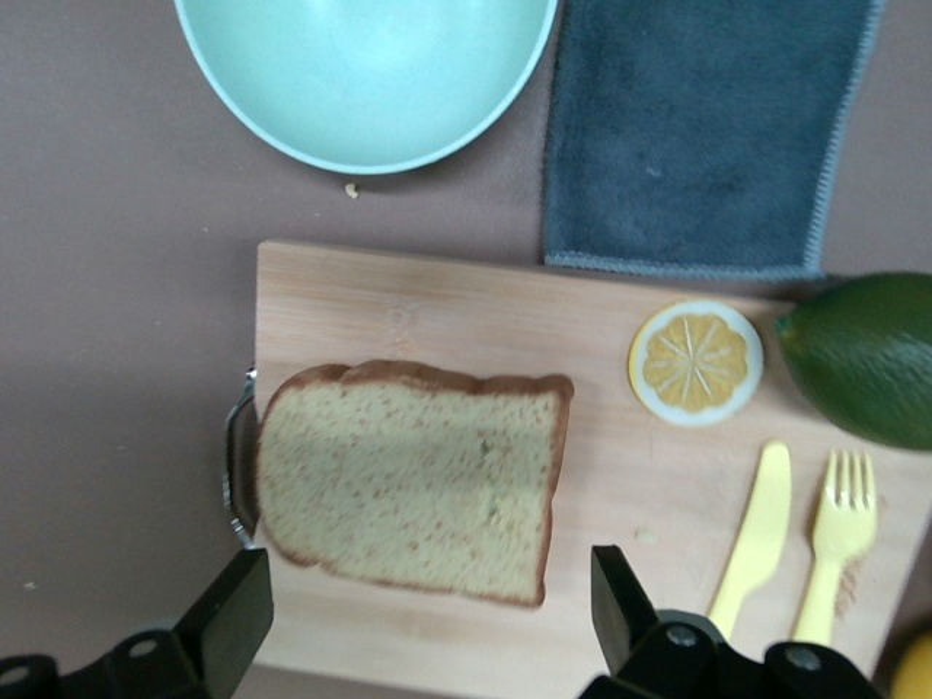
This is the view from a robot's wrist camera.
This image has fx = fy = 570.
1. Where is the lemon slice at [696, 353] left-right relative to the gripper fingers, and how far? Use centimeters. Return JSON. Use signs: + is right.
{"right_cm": 11.4}
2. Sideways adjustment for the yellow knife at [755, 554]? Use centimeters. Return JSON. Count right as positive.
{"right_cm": 15.4}
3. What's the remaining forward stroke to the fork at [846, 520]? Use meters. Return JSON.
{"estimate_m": 0.095}
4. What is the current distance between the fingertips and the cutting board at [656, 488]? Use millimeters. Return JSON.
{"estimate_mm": 150}
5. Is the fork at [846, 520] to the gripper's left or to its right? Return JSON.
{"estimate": "right"}
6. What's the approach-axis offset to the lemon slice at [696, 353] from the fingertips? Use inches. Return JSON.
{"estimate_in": 3.7}
